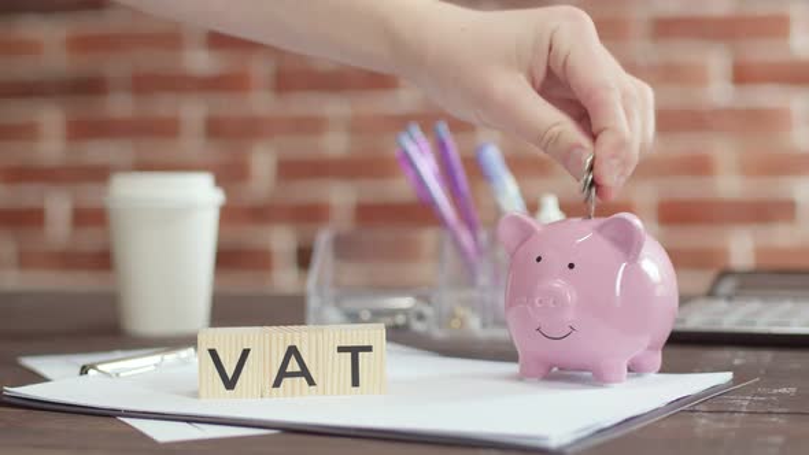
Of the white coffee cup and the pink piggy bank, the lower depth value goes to the pink piggy bank.
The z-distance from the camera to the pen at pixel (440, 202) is 1.43 metres.
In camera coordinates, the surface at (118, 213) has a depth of 1.41 metres.
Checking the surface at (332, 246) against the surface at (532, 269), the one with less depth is the surface at (532, 269).
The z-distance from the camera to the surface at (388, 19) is 1.25 metres.
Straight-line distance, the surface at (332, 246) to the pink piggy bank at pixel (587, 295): 0.40 metres.
